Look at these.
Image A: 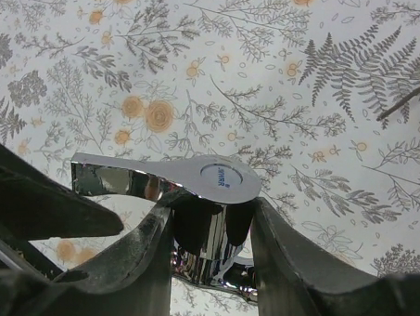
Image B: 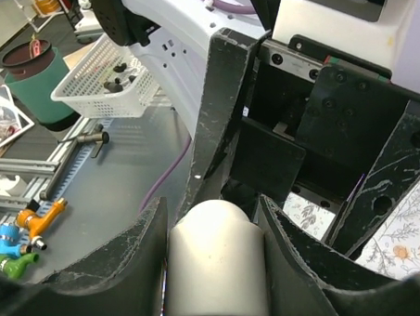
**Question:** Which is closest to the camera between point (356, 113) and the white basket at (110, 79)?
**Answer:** point (356, 113)

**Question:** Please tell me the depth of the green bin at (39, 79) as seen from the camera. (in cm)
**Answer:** about 134.4 cm

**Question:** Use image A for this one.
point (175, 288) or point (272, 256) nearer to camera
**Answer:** point (272, 256)

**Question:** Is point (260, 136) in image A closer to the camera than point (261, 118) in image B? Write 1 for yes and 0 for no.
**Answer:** 0

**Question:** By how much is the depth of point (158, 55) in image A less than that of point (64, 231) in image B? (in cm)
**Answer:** 29.6 cm

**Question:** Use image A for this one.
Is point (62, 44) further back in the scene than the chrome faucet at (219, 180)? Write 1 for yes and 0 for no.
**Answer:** 1

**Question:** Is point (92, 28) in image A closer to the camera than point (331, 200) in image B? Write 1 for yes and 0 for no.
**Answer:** 0

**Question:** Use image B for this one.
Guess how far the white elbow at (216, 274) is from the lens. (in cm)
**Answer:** about 10.9 cm

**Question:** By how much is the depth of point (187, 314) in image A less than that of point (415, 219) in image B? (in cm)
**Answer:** 14.3 cm

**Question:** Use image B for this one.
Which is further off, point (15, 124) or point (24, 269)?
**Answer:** point (15, 124)

